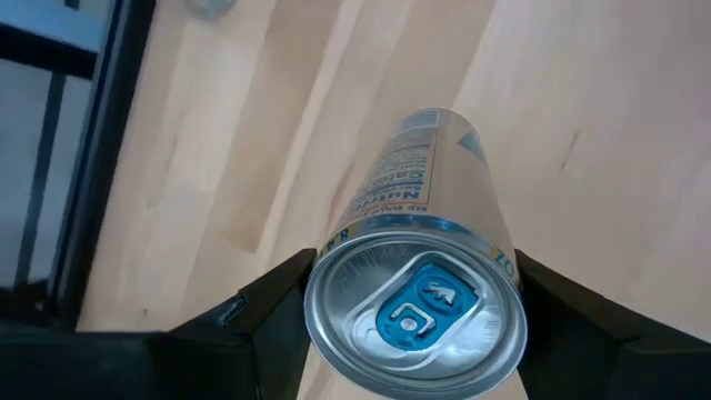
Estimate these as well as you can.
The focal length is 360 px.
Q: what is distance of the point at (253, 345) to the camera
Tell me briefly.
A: 0.061 metres or so.
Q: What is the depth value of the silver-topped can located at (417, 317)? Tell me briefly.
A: It's 0.081 metres away.
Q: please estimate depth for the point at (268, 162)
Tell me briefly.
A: About 0.264 metres.
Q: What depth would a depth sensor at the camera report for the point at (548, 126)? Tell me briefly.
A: 0.215 metres, roughly.
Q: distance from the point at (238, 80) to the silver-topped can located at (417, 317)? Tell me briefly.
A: That's roughly 0.239 metres.
